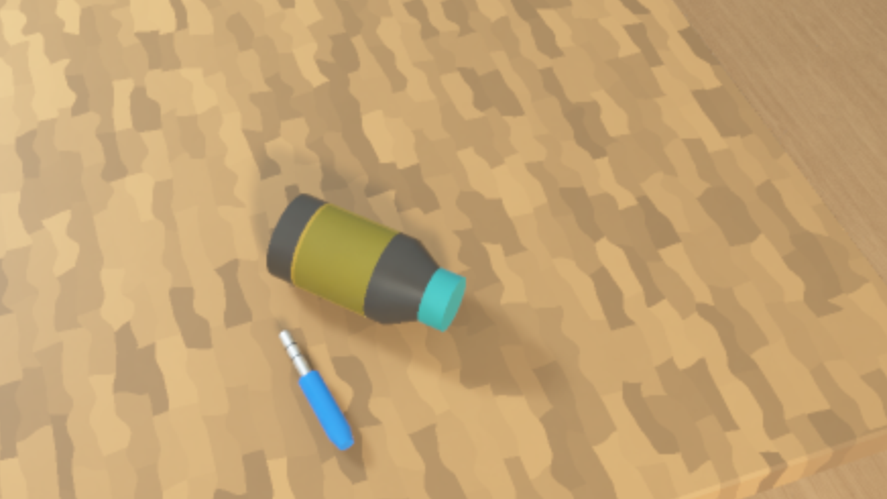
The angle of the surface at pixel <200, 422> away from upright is 90 deg.
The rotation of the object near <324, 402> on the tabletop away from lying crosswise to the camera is 59 deg.
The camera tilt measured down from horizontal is 54 deg.
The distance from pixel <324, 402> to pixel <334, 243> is 7.9 cm.
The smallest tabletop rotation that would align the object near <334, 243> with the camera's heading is 67 deg.
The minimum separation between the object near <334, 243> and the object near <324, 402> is 2.3 cm.
